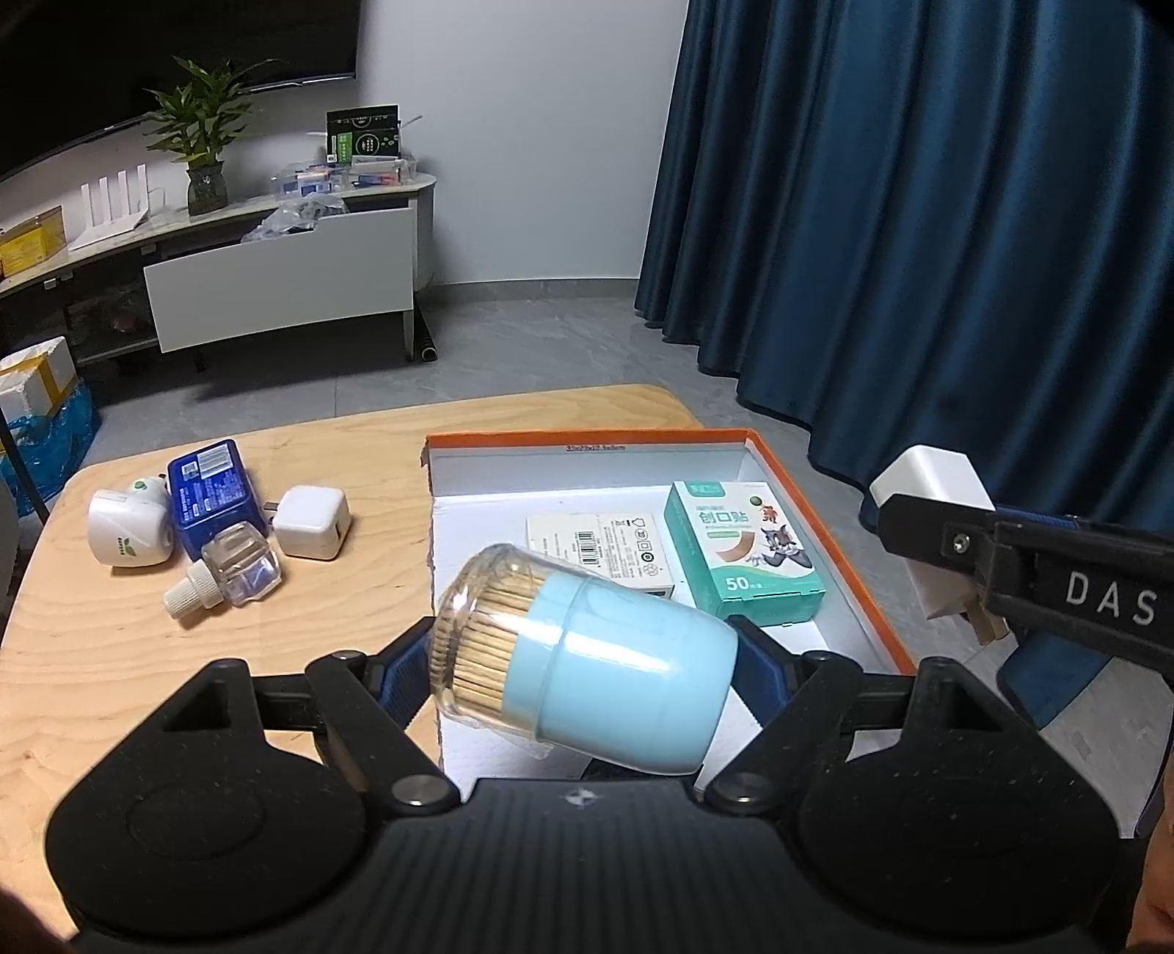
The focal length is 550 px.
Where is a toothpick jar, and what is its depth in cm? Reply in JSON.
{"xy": [587, 664], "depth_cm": 11.3}
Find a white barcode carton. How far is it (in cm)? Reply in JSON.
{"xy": [599, 547], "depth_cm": 29.9}
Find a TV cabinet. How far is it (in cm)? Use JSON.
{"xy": [279, 271], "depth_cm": 90.4}
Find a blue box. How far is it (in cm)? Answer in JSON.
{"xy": [213, 495], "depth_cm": 28.8}
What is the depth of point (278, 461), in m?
0.369
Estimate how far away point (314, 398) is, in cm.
111.7
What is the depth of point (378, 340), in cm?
133.5
